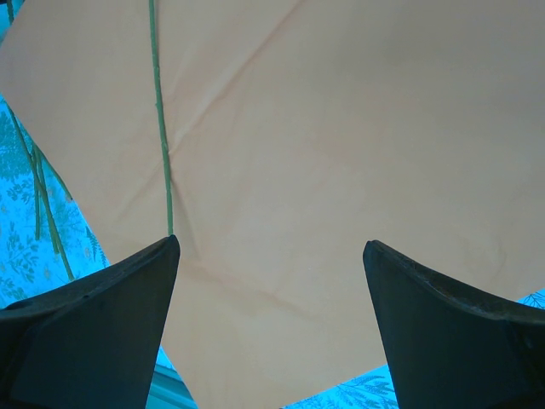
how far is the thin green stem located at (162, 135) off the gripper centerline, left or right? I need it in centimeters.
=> It's 11.9 cm to the left.
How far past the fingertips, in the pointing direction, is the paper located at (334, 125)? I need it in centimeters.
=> That'd be 14.2 cm.
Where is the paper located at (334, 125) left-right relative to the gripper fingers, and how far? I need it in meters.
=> Approximately 0.050 m to the right.
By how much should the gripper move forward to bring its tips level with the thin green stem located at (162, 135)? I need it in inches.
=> I'd say 8.0 in.
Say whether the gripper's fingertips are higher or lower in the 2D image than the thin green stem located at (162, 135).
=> The gripper's fingertips are lower in the 2D image.
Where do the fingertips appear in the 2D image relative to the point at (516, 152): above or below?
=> In the 2D image, the fingertips are below the point at (516, 152).
